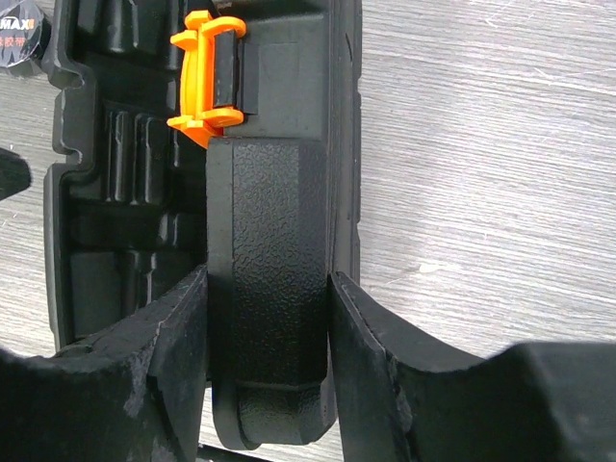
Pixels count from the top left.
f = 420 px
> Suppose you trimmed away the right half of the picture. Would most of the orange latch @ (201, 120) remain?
yes
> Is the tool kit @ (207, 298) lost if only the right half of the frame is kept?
yes
